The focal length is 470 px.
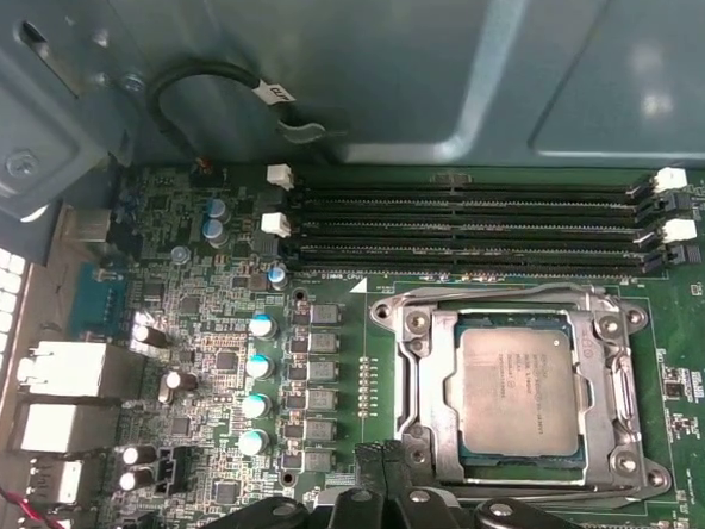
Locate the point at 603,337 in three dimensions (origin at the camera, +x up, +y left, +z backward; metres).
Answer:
(-0.026, -0.090, -0.168)

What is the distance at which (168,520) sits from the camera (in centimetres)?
16.0

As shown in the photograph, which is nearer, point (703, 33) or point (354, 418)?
point (703, 33)

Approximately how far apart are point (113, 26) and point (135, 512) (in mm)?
155

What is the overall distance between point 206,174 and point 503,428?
6.00 inches

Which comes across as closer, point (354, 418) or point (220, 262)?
point (354, 418)

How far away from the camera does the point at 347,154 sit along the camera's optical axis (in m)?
0.200

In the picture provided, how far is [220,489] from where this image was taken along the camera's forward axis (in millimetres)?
163

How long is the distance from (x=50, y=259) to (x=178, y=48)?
0.275 feet

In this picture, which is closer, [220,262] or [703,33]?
[703,33]

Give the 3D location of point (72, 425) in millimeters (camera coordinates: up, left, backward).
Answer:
(-51, 88, -145)

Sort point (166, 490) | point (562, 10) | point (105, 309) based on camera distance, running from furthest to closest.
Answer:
1. point (105, 309)
2. point (166, 490)
3. point (562, 10)

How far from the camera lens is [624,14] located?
126 mm

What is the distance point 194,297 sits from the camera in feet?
0.606

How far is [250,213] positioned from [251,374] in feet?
0.218

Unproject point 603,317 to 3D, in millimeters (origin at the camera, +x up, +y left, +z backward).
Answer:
(-19, -90, -169)

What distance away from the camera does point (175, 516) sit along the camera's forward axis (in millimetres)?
160

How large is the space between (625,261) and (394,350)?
0.094m

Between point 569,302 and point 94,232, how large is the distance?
17.5 centimetres

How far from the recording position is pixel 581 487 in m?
0.155

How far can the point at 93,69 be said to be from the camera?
0.456 ft

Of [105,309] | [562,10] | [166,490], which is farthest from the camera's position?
[105,309]

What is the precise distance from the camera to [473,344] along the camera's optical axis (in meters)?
0.167
